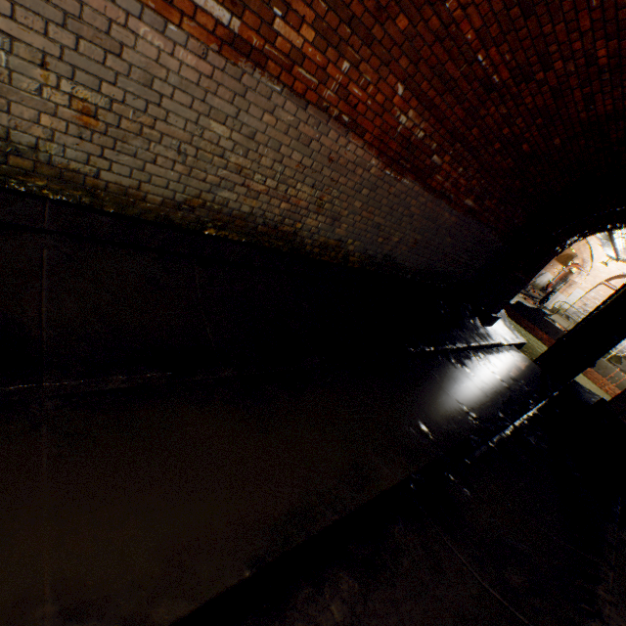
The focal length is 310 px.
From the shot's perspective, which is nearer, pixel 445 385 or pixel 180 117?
pixel 180 117

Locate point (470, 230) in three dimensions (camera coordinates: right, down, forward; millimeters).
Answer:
(3302, -1728, 6543)

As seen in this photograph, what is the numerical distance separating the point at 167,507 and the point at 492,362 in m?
7.60

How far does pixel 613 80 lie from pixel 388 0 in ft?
10.9

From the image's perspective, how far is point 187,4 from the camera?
2229mm

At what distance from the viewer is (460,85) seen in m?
3.72

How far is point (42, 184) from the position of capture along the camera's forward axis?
251cm

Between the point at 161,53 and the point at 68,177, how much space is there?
123 cm

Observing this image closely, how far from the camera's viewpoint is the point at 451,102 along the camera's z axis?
3.88 meters

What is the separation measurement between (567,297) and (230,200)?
75.3ft

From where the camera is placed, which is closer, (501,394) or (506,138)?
(506,138)

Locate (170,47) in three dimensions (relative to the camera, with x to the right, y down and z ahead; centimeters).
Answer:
(-107, -199, 234)

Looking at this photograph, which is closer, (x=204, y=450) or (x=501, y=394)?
(x=204, y=450)

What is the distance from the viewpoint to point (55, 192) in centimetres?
259

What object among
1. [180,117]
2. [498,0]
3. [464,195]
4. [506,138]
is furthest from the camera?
[464,195]

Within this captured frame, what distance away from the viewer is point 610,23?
3203 mm

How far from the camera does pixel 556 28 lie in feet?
10.7

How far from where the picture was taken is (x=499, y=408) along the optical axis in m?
5.60

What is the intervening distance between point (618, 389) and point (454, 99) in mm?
19569

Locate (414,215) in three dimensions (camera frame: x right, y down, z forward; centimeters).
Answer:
(169, -163, 524)

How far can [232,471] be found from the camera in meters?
2.32

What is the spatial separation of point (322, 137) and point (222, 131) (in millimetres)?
1114

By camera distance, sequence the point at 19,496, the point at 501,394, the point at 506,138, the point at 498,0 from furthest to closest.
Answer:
the point at 501,394
the point at 506,138
the point at 498,0
the point at 19,496
